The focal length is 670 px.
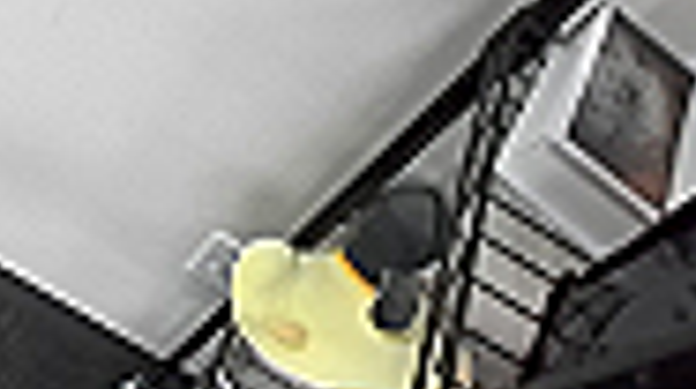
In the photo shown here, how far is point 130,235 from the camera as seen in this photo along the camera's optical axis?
35.24 inches

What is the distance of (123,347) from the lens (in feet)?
3.884

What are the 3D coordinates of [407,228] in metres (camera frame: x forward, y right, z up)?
(0.670, 0.057, -0.034)

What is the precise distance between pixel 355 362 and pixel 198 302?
410 millimetres

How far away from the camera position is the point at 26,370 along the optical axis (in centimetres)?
108.0

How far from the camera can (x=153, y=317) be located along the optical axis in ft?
3.493

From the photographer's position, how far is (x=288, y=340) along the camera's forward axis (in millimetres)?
652

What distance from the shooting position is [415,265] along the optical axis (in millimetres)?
668

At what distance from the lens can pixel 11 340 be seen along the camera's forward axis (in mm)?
1090

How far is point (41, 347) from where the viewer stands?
1.109 metres

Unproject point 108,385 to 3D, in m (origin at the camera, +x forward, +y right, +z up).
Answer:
(1.133, -0.424, -0.339)

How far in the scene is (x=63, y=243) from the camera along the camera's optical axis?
37.37 inches

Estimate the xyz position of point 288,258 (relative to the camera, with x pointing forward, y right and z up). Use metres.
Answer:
(0.658, -0.060, -0.063)
